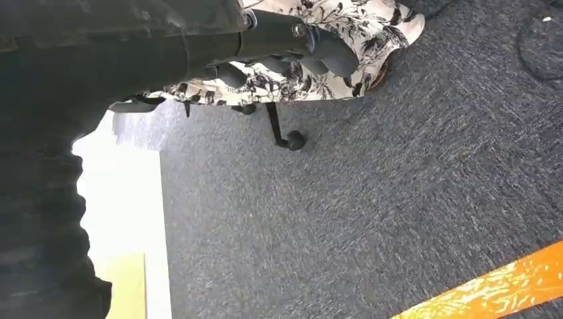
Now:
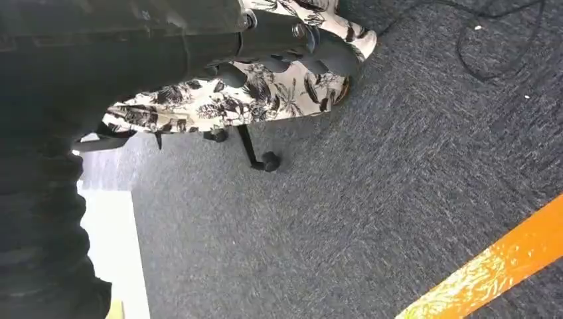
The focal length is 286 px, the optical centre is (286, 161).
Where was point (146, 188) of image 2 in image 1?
[173, 150]
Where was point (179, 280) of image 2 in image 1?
[197, 242]
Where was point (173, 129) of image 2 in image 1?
[201, 101]
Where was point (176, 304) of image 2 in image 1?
[192, 263]
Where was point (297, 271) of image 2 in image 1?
[309, 252]
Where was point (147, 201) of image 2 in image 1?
[173, 162]
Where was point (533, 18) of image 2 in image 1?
out of view
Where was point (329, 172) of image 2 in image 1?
[353, 159]
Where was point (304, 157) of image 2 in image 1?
[330, 140]
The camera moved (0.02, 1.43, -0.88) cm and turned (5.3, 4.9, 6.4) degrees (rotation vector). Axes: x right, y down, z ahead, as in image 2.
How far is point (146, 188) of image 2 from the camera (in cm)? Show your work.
Match in image 1: (173, 150)
Lens distortion: small
With the camera's turn undone = (173, 150) rotated by (-5.3, -4.9, -6.4) degrees = (144, 191)
Shift in y = 191 - 188 = 3 px, too small to triangulate
Estimated depth ~ 147.9 cm
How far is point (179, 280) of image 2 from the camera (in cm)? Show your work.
Match in image 1: (197, 242)
Lens distortion: small
With the camera's turn undone = (197, 242) rotated by (-5.3, -4.9, -6.4) degrees = (178, 286)
Shift in y = 286 - 280 = 6 px, too small to triangulate
Estimated depth ~ 104.3 cm
